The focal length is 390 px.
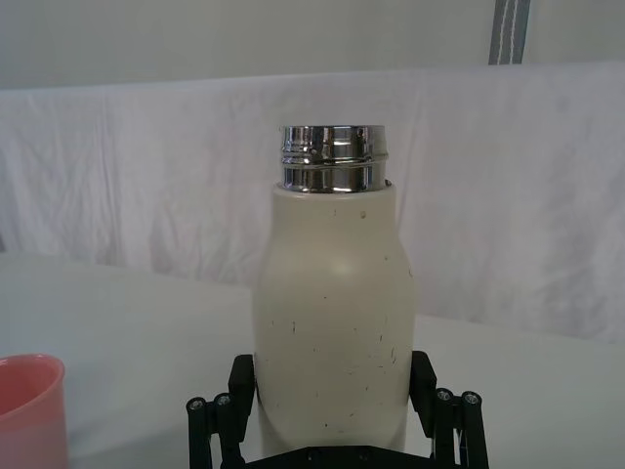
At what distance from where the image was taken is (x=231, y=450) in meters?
0.140

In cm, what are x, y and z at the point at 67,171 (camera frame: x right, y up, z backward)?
(-47.2, 13.2, -72.6)

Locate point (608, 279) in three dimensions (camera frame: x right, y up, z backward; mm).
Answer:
(354, -47, -459)

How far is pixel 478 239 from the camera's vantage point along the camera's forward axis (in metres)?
0.501

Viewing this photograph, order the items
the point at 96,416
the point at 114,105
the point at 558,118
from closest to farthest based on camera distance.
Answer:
the point at 96,416, the point at 558,118, the point at 114,105

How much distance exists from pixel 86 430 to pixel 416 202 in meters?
0.432

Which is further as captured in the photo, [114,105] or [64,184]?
[64,184]

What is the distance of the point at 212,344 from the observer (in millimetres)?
422

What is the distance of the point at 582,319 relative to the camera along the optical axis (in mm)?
479

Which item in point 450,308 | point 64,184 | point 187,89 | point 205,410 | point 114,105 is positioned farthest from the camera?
point 64,184

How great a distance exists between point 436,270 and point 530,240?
0.401 feet

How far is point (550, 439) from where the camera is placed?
28.5 centimetres

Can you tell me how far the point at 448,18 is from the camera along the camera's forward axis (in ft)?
2.159

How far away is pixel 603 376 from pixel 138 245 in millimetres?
708

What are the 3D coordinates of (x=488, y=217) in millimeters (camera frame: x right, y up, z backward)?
(221, 30, -490)

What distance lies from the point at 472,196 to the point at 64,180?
28.63 inches

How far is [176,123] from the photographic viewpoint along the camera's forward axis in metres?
0.624

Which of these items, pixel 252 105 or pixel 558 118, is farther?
pixel 252 105

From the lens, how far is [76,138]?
2.304ft

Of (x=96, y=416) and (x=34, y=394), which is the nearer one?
(x=34, y=394)

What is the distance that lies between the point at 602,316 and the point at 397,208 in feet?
0.930

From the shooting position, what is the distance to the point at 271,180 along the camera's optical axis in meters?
0.588

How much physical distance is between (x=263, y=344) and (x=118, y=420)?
0.240 m
